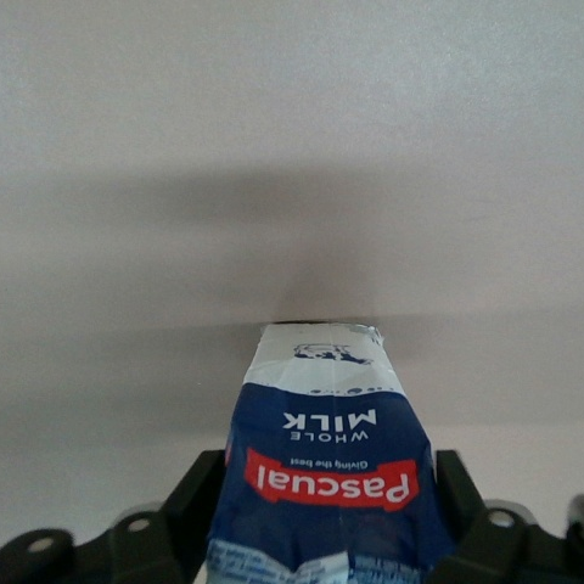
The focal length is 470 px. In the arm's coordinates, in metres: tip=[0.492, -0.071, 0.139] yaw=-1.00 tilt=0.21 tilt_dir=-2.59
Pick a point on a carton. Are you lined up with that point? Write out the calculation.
Carton: at (327, 456)
Going straight down, the gripper lands at: (341, 318)
Gap right in the image ~ 0.001 m
Gap up in the image ~ 0.026 m (measured parallel to the ground, though from here the point appears below the landing spot)
Image right, in the arm's axes = (cos(yaw), sin(yaw)) = (cos(-1.00), sin(-1.00)) = (0.540, -0.841)
Image up, in the arm's axes = (-sin(yaw), cos(yaw)) = (0.841, 0.540)
Move = gap right * image right + gap up * image up = 0.001 * (0.540, -0.841) + 0.026 * (0.841, 0.540) = (0.022, 0.013) m
Goal = tip + move = (0.492, -0.071) + (0.022, 0.013) = (0.514, -0.058) m
Length of the move = sqrt(0.022**2 + 0.013**2) = 0.026 m
Lined up (within 0.02 m)? 0.026 >= 0.02, so no
